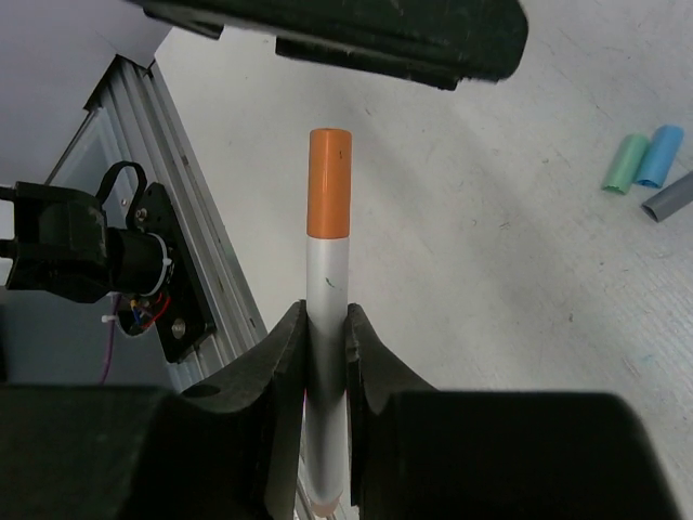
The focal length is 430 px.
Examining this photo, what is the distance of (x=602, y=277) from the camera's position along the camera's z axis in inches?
9.10

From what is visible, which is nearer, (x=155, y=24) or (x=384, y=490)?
(x=384, y=490)

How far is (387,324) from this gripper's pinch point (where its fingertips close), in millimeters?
157

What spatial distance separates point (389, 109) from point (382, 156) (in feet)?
0.122

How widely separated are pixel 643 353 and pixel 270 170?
0.311m

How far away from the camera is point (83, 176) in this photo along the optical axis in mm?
596

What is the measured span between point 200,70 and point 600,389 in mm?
480

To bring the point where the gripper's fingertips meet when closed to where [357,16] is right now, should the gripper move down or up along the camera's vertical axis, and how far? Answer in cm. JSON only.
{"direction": "up", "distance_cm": 6.6}

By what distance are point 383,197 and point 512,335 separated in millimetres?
133

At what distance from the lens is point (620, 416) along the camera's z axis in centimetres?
3.4

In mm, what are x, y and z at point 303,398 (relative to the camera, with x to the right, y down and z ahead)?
(-13, 39, 124)

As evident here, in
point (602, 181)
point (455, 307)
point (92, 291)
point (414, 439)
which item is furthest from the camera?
point (92, 291)

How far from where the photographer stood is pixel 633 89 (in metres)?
0.235

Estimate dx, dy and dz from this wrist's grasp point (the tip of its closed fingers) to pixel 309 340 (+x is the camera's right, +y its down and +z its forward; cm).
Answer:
(-0.5, 0.6, -2.2)

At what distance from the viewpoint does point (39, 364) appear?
59.4 centimetres

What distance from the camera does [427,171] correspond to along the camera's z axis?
0.981 ft

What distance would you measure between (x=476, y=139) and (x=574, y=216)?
81 mm

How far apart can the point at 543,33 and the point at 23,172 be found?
706mm

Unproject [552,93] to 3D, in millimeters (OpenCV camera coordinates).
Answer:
(127, -106, 258)

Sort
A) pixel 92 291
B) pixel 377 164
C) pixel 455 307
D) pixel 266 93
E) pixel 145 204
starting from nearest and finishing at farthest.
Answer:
pixel 455 307 < pixel 377 164 < pixel 92 291 < pixel 266 93 < pixel 145 204

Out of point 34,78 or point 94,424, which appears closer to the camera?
point 94,424

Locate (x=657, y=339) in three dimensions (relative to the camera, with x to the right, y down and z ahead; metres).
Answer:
(0.159, 0.037, 0.214)

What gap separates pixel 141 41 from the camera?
0.561 meters

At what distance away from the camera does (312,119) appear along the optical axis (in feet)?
1.202

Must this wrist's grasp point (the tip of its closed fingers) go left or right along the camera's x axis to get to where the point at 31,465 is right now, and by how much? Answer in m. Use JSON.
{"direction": "left", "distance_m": 0.017}

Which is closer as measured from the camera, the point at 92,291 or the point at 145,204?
the point at 92,291

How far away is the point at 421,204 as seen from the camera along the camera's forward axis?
11.74 inches
